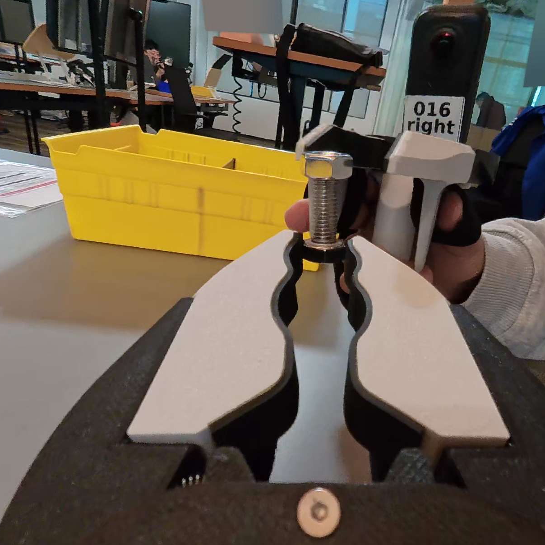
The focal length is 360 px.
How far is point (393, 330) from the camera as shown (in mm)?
82

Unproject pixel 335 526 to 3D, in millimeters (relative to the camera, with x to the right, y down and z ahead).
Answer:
(9, 34, 49)

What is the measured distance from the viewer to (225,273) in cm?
10.8

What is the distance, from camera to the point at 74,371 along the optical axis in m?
0.250

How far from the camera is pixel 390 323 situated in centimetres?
8.4

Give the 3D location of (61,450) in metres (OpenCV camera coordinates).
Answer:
(-0.034, 0.030, 0.068)

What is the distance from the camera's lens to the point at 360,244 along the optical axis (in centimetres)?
11.6

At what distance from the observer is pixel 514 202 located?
6.089 feet

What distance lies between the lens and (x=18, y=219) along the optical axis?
46.0cm

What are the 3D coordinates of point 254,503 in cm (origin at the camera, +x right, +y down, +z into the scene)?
(-0.2, 3.2, 5.3)

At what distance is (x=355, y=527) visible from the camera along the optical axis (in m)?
0.048

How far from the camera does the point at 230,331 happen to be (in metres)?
0.088
